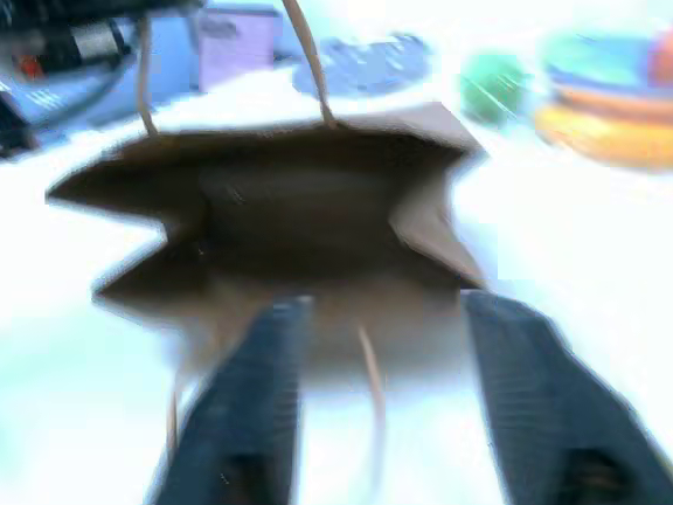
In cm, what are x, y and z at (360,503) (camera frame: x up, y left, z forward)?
(-10.5, -1.0, 19.0)

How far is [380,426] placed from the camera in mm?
215

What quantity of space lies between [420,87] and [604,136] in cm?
26.0

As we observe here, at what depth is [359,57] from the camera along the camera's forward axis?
2.129ft

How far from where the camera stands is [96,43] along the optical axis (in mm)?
176

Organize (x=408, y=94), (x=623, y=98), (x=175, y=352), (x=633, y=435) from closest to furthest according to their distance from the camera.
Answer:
(x=633, y=435) → (x=175, y=352) → (x=623, y=98) → (x=408, y=94)

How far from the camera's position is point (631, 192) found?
353 mm

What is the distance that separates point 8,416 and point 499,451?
0.27 meters

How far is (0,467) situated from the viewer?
0.22m

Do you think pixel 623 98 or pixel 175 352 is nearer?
pixel 175 352

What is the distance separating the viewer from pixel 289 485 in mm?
71

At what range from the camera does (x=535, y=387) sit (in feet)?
0.22

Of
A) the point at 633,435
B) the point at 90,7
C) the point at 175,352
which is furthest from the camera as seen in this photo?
the point at 175,352

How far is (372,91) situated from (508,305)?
1.778ft

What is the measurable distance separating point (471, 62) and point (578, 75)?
4.17 inches

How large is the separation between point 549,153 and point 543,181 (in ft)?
0.15

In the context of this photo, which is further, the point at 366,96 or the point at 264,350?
the point at 366,96

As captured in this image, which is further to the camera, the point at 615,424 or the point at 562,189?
the point at 562,189

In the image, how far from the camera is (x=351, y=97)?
57.9 cm

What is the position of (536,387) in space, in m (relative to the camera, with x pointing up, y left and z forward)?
(-0.020, -0.030, 0.067)

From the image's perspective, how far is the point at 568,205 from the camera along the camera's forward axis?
34.3 cm

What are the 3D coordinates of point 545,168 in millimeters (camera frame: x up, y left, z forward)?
(70, -175, 384)

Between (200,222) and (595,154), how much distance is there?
12.72 inches
